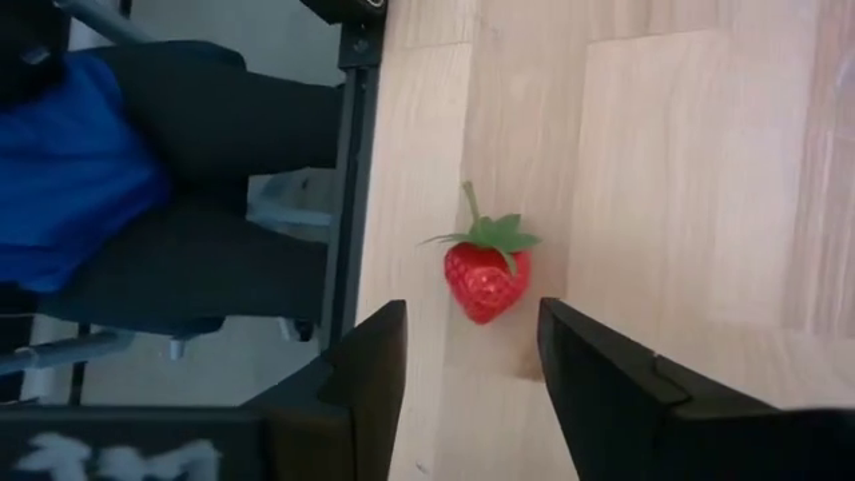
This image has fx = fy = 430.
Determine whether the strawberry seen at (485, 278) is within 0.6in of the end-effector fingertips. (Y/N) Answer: N
